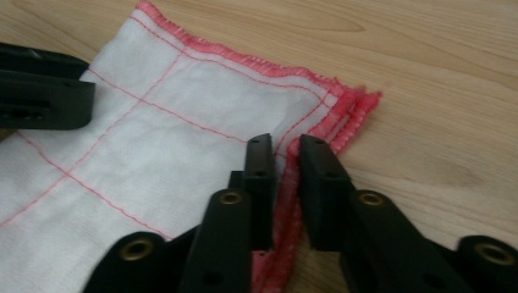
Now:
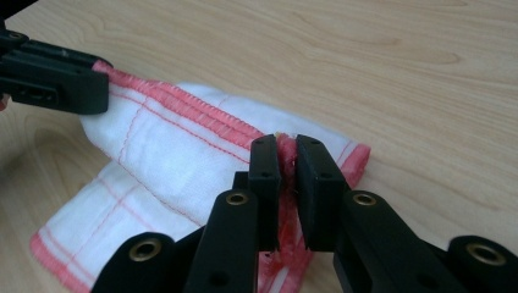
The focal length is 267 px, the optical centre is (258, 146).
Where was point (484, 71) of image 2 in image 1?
[384, 155]
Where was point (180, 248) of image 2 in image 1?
on the gripper
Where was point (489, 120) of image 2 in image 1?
hidden
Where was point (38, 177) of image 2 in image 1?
out of view
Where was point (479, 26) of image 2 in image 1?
[378, 68]
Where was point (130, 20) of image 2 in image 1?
out of view
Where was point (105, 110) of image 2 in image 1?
moved
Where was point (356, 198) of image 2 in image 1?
on the gripper
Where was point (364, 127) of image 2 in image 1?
hidden
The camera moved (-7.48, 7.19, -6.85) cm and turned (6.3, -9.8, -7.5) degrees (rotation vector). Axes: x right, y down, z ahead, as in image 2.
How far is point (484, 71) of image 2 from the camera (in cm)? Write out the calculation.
Same point in image 1: (384, 155)
Lens distortion: small
With the camera's turn undone = (384, 155) rotated by (-6.3, 9.8, 7.5) degrees = (443, 209)
Disparity in y = 209 - 71 = 138 px
Pixels from centre = 209 - 146 = 63 px
Depth = (focal length * move down - pixels from centre * move ahead) / disparity = (267 * 7.19 - 63 * (-6.85)) / 138 = (1919.73 - (-431.55)) / 138 = 2351.28 / 138 = 17.0 cm
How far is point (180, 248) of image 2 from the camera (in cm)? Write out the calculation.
Same point in image 1: it moves with the camera, so can't triangulate
Depth ~ 6.2 cm
